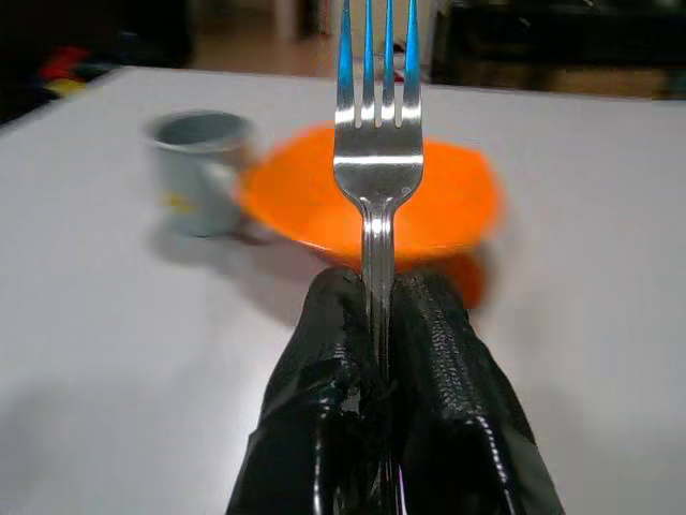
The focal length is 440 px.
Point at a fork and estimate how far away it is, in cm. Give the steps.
Pixel: (377, 158)
Edge pixels: (342, 191), (414, 191)
Size in pixels = 414 − 342 = 72 px
True size ≈ 1.9 cm
Depth = focal length × true size / size in pixels = 440 × 1.9 / 72 = 11.6 cm
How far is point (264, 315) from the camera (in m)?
0.280
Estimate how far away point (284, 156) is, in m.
0.338
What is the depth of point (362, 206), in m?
0.113
